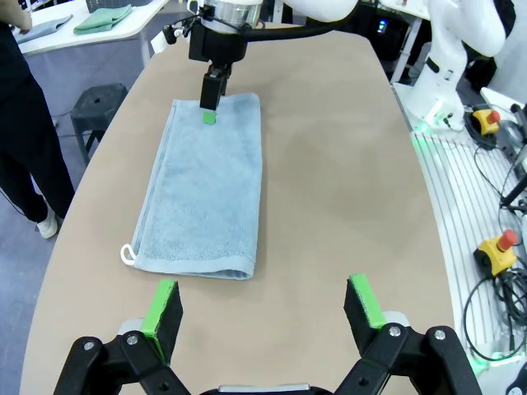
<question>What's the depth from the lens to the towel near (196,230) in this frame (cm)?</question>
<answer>Around 40.7 centimetres.</answer>
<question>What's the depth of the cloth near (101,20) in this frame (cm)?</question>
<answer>Around 76.5 centimetres.</answer>
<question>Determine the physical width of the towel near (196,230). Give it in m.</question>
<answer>0.175 metres or so.</answer>
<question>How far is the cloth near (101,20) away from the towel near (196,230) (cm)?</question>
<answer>Somewhere around 86.4 centimetres.</answer>
